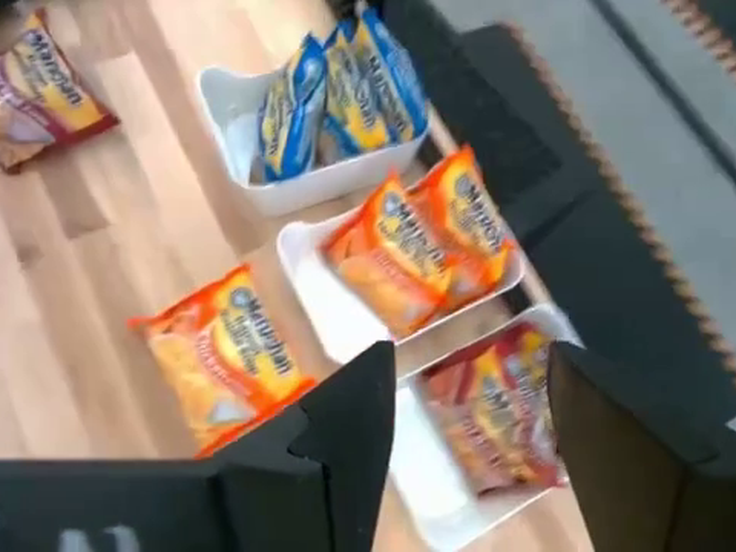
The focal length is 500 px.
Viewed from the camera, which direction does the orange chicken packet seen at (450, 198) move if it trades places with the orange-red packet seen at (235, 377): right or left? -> left
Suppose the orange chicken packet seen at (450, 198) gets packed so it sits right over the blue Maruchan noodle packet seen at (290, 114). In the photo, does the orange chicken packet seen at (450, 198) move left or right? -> left
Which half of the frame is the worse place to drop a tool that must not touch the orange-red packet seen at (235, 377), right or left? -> left
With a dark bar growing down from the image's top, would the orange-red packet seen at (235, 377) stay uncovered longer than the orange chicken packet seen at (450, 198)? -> yes
